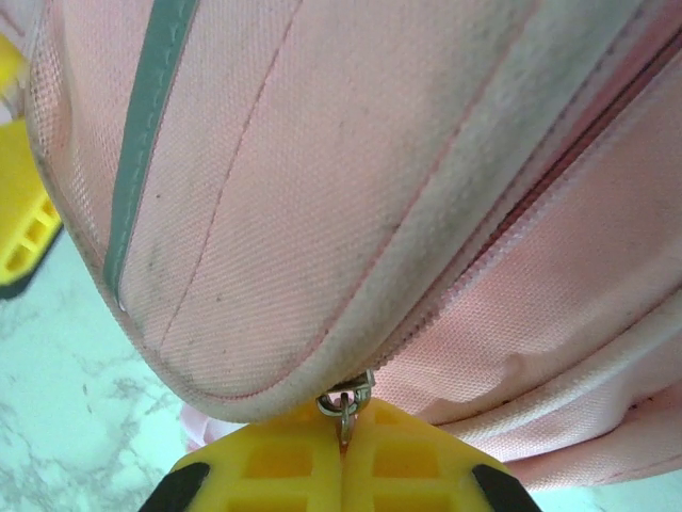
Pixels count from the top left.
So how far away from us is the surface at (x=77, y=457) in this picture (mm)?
310 millimeters.
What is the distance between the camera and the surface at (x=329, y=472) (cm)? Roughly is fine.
6 centimeters.
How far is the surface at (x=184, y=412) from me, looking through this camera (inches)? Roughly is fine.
10 inches.
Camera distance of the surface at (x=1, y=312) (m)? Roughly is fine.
0.36 meters.
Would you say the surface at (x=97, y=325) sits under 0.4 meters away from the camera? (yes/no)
Yes.
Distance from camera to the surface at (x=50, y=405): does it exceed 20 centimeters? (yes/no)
Yes.
